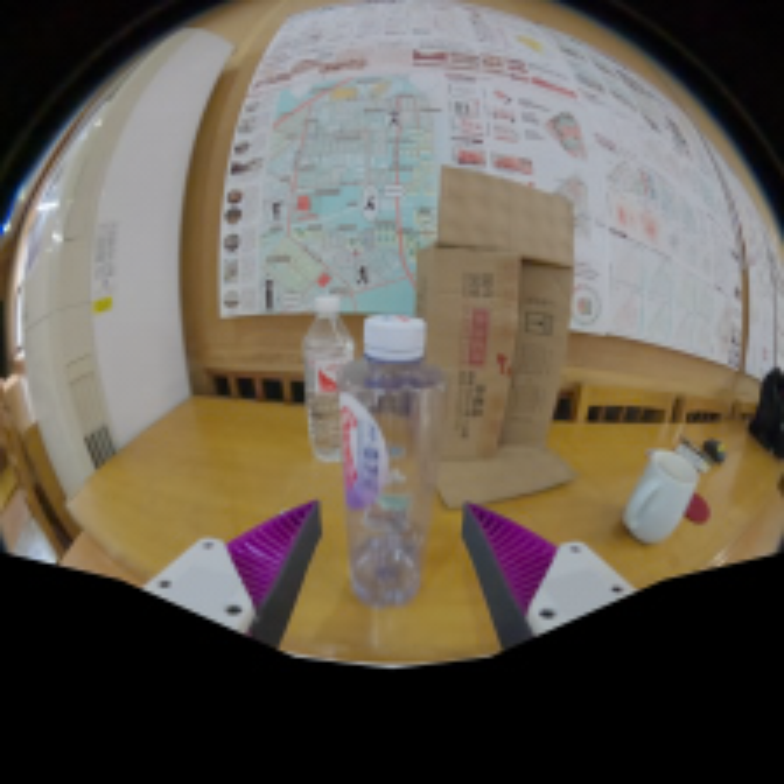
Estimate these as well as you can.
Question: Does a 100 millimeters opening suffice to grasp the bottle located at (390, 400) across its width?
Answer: Yes.

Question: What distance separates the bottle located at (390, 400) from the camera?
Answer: About 149 millimeters.

